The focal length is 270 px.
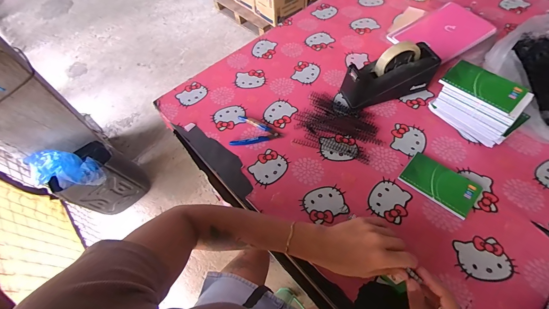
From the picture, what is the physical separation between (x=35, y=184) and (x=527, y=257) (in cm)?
168.7

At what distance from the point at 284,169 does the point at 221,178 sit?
0.453 feet

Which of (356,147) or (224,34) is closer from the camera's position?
(356,147)

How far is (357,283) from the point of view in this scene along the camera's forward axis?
455mm

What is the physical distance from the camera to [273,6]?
2081 millimetres

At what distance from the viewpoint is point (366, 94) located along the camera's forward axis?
0.622m

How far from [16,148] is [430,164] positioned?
5.458 ft

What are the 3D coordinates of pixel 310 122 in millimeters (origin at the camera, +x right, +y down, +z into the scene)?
(86, -76, 644)

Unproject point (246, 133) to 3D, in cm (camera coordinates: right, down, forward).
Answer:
(-6.8, -4.9, 64.8)

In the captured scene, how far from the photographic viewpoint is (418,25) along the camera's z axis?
779mm

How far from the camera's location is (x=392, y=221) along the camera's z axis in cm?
51.1

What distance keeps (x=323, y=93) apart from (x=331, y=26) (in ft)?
0.996

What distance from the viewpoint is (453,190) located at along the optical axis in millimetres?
522

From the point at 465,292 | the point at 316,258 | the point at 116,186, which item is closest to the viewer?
the point at 316,258

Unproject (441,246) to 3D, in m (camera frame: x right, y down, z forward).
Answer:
(0.298, 0.164, 0.482)

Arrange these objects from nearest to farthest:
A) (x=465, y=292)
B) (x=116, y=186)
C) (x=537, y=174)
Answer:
(x=465, y=292) → (x=537, y=174) → (x=116, y=186)

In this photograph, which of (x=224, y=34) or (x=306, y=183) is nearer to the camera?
(x=306, y=183)

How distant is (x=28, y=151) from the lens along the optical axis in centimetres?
128.4

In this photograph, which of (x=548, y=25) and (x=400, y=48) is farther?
(x=548, y=25)

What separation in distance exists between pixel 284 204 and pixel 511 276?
39.9 cm

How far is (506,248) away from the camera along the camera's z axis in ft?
1.544

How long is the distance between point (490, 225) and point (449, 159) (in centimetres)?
14.4

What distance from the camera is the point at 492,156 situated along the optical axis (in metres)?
0.566
